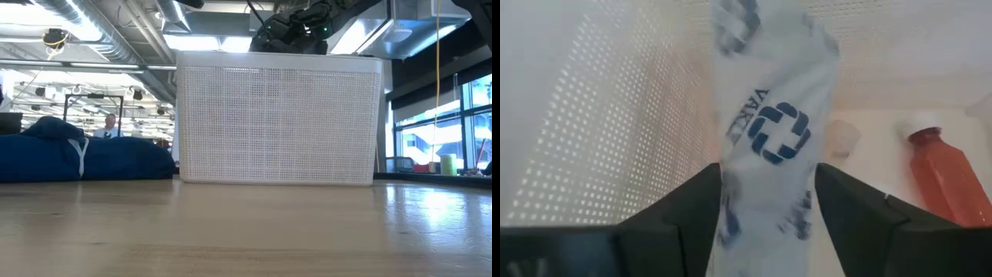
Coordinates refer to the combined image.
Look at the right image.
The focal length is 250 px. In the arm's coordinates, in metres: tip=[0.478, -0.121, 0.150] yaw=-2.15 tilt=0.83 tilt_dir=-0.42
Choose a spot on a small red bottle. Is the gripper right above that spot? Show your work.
Small red bottle: at (941, 173)
Going straight down, the gripper lands at: (783, 223)
Gap right in the picture ≈ 0.145 m
Gap up in the picture ≈ 0.038 m
Picture right, in the arm's axes = (cos(yaw), sin(yaw)) = (cos(-2.15), sin(-2.15)) = (-0.547, -0.837)
Picture up, in the arm's axes = (-sin(yaw), cos(yaw)) = (0.837, -0.547)
Move = gap right · picture right + gap up · picture up = 0.145 · (-0.547, -0.837) + 0.038 · (0.837, -0.547) = (-0.048, -0.142) m
New position = tip + move = (0.478, -0.121) + (-0.048, -0.142) = (0.430, -0.263) m
Length of the move = √((-0.048)² + (-0.142)²) = 0.150 m
Lined up (within 0.02 m)? 0.150 ≥ 0.02, so no
